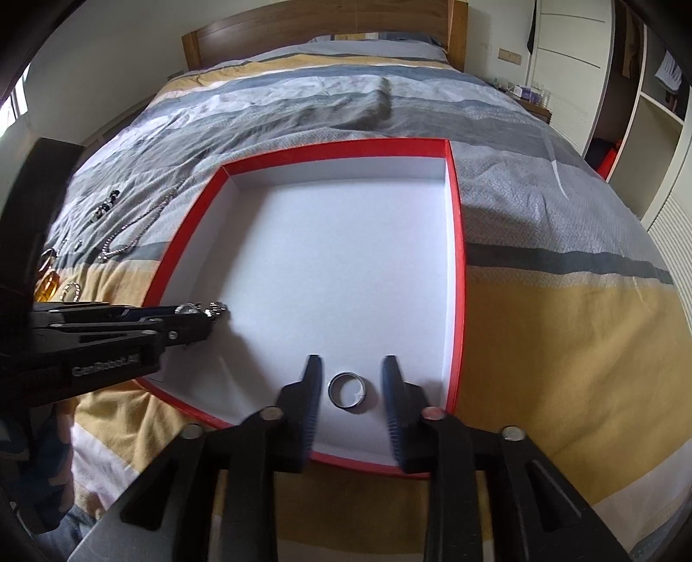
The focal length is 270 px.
Input: how far away is point <257, 369> from the camera in this shot
Give it in inches. Tell me briefly.
Output: Around 5.9 inches.
Input: Estimate depth: point <485, 387>. Give it in inches. Tell me briefly.
Output: Depth: 5.1 inches.
Input: What is the distance between the camera and point <389, 273>, in inches? Answer in a sentence.
Output: That's 6.6 inches.
Input: Depth of point <482, 340> from the viewer, in inches? Tell me briefly.
Output: 5.7 inches from the camera.
Input: Which is more close to camera, point <450, 276> or point <327, 138>? Answer in a sentence.
Output: Point <450, 276> is nearer.
Input: What distance is there between point <327, 138> and point <400, 311>, in inches? Tell me briefly.
Output: About 9.3 inches apart.
Input: How far into the scene is point <400, 311>, counting from the camera, in inches? Answer in a sentence.
Output: It's 6.2 inches away.
